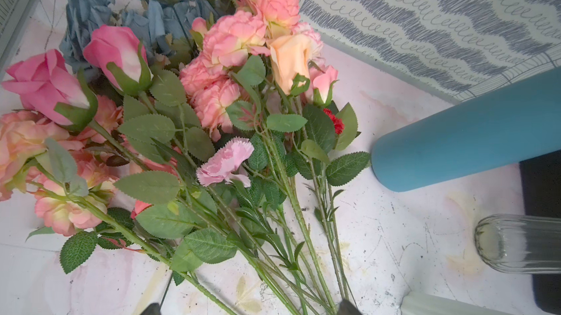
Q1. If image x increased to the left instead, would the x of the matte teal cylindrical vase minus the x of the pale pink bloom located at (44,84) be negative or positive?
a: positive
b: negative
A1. b

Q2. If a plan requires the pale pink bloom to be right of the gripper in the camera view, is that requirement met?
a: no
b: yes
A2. a

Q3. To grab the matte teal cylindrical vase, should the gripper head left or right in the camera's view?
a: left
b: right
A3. b

